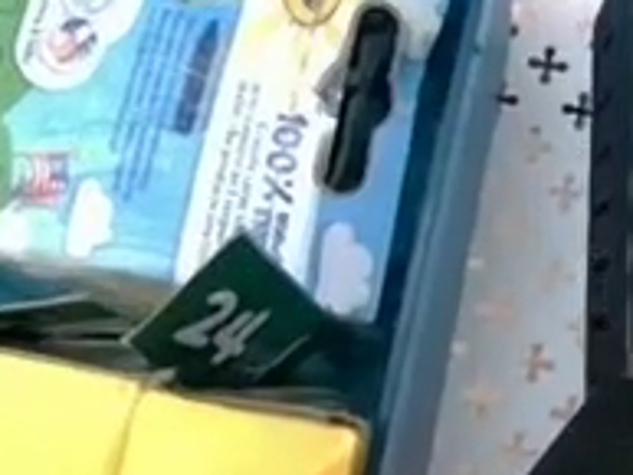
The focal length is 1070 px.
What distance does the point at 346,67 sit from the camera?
17.3 centimetres

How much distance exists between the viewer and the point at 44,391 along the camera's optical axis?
0.441 ft

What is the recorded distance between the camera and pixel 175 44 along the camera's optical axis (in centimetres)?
18.2

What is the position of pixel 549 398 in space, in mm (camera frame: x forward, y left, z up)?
(188, -42, -29)

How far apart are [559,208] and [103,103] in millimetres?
80

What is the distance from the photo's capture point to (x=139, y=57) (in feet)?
0.60

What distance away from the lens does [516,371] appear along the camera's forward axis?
0.626ft

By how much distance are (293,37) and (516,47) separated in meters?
0.05

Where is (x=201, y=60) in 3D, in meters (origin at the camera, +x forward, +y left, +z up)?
(0.180, 0.017, 0.028)

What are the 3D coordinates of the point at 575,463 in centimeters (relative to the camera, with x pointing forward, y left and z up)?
(8.1, -2.0, -1.8)

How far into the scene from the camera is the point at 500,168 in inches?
7.79

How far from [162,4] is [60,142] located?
0.03m

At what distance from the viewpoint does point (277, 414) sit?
0.424 ft

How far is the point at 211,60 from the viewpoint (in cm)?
18.0

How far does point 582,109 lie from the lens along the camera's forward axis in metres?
0.20
